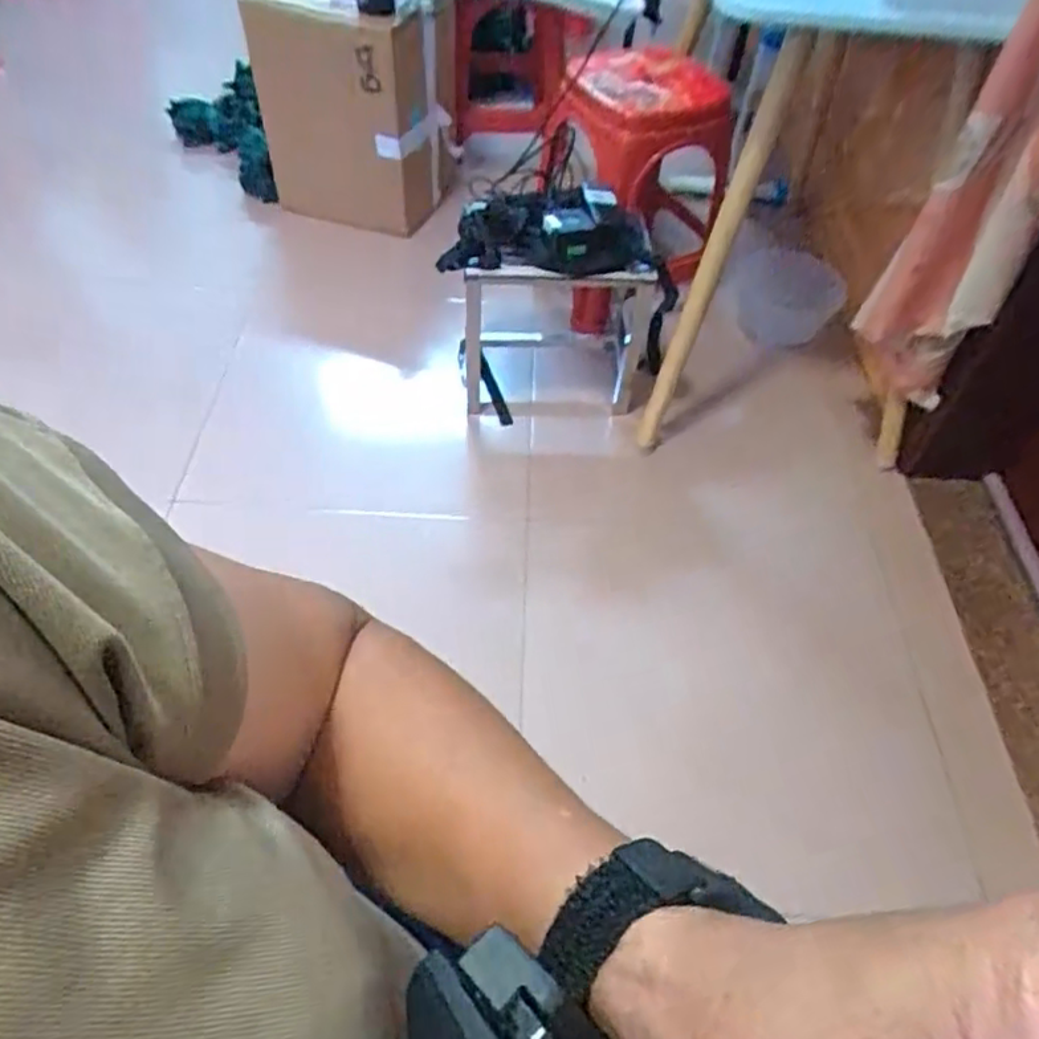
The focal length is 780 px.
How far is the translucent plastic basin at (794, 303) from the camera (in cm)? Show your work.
Endpoints: (728, 294), (845, 294)
Actual span ≈ 25.9 cm
Apparent span = 845 − 728 = 117 px
Distance = focal length × actual span ÷ apparent span = 780 × 25.9 ÷ 117 = 172.7 cm
